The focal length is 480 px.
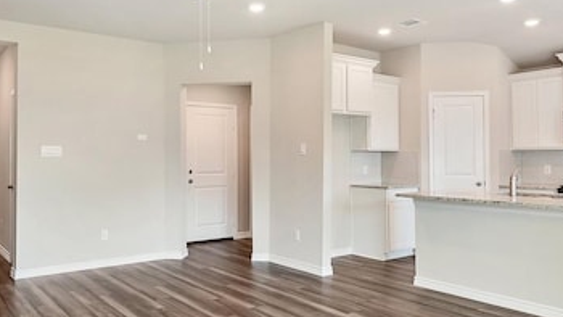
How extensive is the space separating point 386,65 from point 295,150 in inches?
81.9

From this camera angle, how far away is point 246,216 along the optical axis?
26.2 ft

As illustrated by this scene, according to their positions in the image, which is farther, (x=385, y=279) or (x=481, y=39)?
(x=481, y=39)

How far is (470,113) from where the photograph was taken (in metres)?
6.25

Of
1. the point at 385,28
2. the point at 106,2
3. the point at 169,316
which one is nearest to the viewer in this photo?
the point at 169,316

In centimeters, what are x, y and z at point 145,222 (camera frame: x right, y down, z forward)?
(-173, 82, 596)

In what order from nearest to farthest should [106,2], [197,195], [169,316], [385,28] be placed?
[169,316]
[106,2]
[385,28]
[197,195]

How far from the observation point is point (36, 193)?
5193mm

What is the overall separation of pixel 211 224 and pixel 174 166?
5.64 ft

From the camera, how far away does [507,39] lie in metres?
5.99

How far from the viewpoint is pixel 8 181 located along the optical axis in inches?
230

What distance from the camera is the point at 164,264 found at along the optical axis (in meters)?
5.70

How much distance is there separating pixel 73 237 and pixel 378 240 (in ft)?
12.1

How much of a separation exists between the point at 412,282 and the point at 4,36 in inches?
196

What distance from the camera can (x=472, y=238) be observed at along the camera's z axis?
4335mm

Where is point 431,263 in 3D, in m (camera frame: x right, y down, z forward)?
(1.45, 1.02, 4.64)

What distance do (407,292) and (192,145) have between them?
413cm

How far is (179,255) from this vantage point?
20.0 ft

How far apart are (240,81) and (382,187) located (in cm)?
221

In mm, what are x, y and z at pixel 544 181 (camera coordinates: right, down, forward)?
(3425, 313, 6385)

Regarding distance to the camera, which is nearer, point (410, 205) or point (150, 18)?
point (150, 18)

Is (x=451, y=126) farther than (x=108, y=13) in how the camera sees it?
Yes

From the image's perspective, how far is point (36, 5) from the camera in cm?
458
